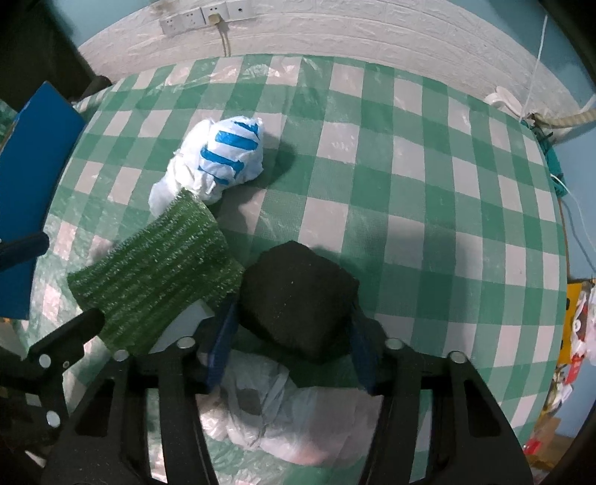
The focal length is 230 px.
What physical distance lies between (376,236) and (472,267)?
8.7 cm

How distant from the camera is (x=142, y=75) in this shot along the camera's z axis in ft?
0.619

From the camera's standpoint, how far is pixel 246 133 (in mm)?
121

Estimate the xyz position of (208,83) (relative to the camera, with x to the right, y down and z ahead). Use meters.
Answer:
(-0.080, -0.158, 0.181)

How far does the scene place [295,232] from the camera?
155 mm

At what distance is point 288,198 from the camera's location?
0.160 m

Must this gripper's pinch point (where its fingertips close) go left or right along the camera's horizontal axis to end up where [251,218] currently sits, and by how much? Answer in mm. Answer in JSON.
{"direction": "left", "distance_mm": 26}

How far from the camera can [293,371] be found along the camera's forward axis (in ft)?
0.423

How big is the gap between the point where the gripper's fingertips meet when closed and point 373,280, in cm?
5.8

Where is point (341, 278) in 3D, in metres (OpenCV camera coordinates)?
(0.026, 0.018, 0.109)

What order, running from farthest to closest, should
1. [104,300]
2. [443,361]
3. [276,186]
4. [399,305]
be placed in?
[276,186] → [399,305] → [104,300] → [443,361]

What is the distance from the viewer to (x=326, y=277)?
10.7cm

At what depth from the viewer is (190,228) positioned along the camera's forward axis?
0.397ft

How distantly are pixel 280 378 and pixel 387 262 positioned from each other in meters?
0.100

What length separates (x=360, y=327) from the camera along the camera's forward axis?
0.089m

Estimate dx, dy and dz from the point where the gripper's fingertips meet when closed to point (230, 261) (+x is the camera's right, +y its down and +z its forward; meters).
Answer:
(-0.038, -0.024, 0.014)

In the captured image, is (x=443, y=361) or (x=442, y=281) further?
(x=442, y=281)

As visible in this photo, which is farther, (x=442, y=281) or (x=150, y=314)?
(x=442, y=281)

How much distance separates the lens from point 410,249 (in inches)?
5.74

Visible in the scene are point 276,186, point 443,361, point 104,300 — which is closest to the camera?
point 443,361

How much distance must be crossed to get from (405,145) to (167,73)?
26.4 centimetres

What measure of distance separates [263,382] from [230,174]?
0.380 feet

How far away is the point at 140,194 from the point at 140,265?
0.093 metres

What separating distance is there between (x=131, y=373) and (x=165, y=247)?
73mm

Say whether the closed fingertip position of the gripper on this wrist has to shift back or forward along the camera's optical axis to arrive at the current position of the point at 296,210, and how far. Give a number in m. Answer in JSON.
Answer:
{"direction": "forward", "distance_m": 0.029}

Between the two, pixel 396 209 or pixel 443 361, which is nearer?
pixel 443 361

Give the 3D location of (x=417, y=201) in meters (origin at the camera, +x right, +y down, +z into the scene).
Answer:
(0.097, -0.030, 0.153)
